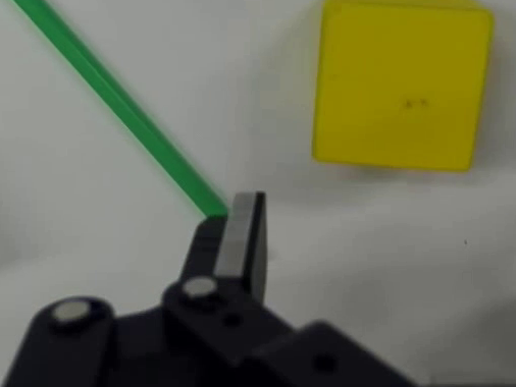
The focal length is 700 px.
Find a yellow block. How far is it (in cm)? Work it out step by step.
Location: (404, 37)
Edge pixels: (319, 73), (483, 84)
Apparent size = sqrt((483 - 319)^2 + (84 - 73)^2) = 164 px
Actual size ≈ 4.9 cm
Depth = focal length * actual size / apparent size = 700 * 4.9 / 164 = 20.9 cm
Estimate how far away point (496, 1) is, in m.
0.245
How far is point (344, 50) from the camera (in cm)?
20.5
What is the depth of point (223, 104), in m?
0.262
